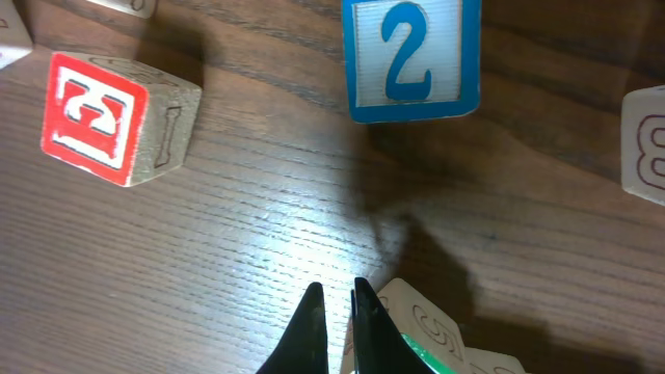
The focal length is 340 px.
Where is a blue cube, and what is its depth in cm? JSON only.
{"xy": [411, 39], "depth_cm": 7.3}
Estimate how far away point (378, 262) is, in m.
0.122
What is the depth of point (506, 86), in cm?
10.1
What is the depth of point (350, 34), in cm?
7.4
